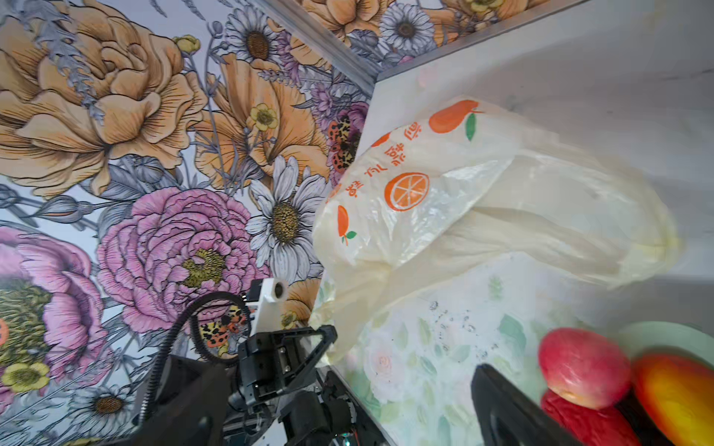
Operator: Depth estimate for point (x=159, y=135), please.
Robot: approximately 51.1cm
Operator: Would you say point (x=278, y=322) sits under 20cm away from the camera?
Robot: no
Operator: What depth would a depth sensor at the camera report for point (x=346, y=132)?
Robot: approximately 75.3cm
Operator: Estimate the camera's range to point (x=508, y=426).
Robot: approximately 7.3cm
Operator: At what distance from the camera does point (x=445, y=352) appear?
Robot: approximately 40.8cm
Operator: Which is more close to camera, point (x=486, y=169) or point (x=378, y=35)?
Robot: point (x=486, y=169)
